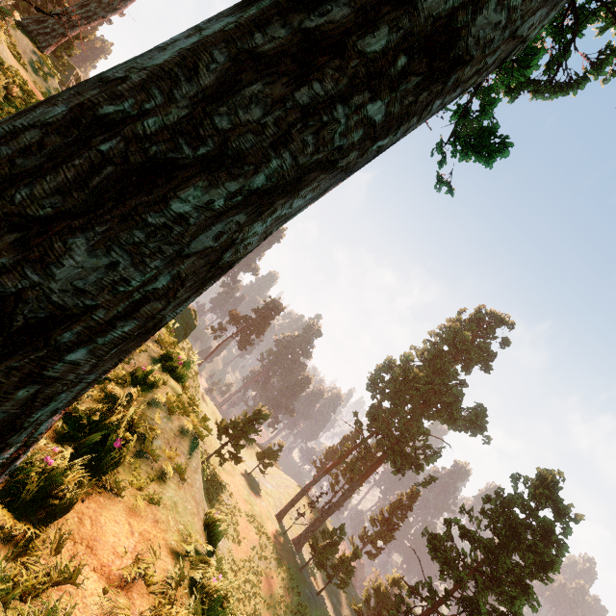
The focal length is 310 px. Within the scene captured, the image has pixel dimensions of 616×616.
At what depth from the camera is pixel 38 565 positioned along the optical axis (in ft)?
6.73

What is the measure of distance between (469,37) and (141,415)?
4.79m

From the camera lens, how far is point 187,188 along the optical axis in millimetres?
1331

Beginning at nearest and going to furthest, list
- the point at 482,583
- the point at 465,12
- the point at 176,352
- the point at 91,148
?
the point at 91,148
the point at 465,12
the point at 176,352
the point at 482,583

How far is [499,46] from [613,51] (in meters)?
17.4

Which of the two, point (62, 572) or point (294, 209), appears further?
point (62, 572)

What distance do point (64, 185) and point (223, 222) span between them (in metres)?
0.61

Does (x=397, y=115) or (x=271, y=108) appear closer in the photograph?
(x=271, y=108)

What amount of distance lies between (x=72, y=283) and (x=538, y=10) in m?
3.15

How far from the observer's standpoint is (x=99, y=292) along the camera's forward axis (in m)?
1.28

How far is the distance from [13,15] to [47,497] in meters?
12.8

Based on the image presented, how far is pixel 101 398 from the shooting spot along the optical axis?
12.1ft

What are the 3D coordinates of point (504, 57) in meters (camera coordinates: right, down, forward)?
(1.39, -1.78, 2.18)

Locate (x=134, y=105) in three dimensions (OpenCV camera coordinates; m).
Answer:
(-0.70, -0.81, 1.24)

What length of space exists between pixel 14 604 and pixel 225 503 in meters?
34.4

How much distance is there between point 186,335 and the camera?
29.9 m

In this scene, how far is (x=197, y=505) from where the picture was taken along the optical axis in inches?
157

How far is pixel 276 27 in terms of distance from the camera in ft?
4.52

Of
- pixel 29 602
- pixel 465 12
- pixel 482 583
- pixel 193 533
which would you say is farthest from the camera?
pixel 482 583

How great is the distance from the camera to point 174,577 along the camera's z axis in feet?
9.23

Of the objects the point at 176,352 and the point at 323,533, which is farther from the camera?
the point at 323,533

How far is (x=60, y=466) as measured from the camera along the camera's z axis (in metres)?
2.66

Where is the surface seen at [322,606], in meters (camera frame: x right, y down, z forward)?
(1.55, 31.08, 32.03)
